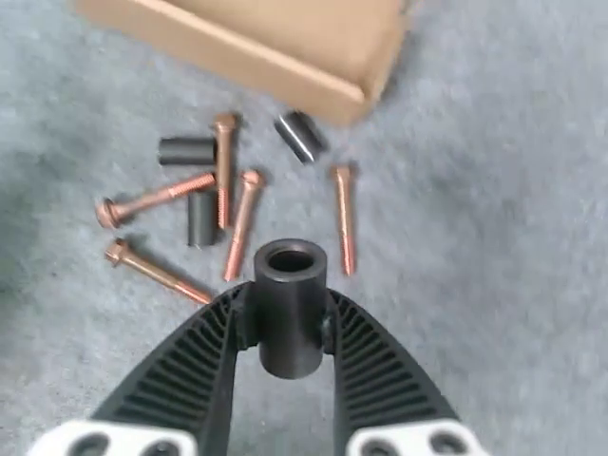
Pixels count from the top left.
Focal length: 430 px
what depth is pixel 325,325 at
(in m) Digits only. 0.12
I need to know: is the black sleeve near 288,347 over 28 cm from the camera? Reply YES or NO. NO
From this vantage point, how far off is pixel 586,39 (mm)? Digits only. 317
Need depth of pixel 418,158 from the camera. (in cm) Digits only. 30
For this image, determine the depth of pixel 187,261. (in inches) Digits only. 11
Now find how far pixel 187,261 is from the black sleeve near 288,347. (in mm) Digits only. 178
